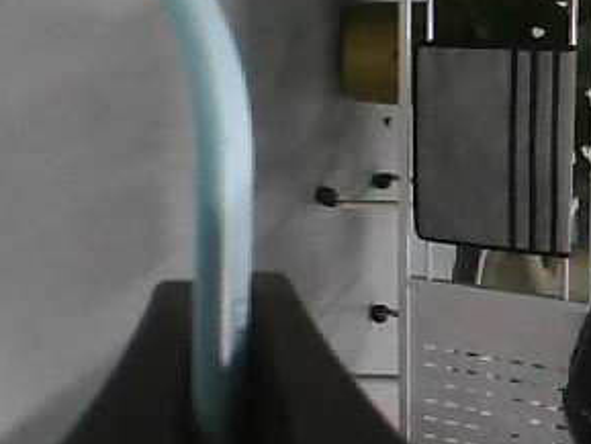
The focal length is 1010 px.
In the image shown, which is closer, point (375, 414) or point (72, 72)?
point (375, 414)

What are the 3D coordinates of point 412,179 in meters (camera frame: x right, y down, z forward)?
(0.235, -0.088, 2.074)

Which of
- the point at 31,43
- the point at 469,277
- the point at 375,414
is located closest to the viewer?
the point at 375,414

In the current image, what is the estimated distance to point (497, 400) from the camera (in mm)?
2120

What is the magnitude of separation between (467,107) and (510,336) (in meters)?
0.464

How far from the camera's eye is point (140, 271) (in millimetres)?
1812

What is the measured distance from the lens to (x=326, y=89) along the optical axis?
254.5 centimetres

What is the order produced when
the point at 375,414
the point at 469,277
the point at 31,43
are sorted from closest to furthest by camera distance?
the point at 375,414
the point at 31,43
the point at 469,277

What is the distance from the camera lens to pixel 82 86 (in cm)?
158.9

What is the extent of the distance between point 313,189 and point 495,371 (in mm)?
659

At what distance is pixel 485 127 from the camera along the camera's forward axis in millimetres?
1943

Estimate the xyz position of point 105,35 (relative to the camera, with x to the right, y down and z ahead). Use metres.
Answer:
(-0.314, -0.305, 1.630)

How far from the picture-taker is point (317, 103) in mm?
2507

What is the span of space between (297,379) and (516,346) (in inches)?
80.15

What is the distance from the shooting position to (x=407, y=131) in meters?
2.061

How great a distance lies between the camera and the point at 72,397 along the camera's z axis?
1.660 meters

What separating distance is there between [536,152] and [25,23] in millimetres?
980

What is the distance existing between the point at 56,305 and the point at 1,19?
1.526 ft

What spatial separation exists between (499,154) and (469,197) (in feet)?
0.353

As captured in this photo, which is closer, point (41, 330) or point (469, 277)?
point (41, 330)

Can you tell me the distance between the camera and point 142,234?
5.903 ft

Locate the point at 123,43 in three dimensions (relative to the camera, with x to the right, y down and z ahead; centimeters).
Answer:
(-29.2, -30.1, 168.5)
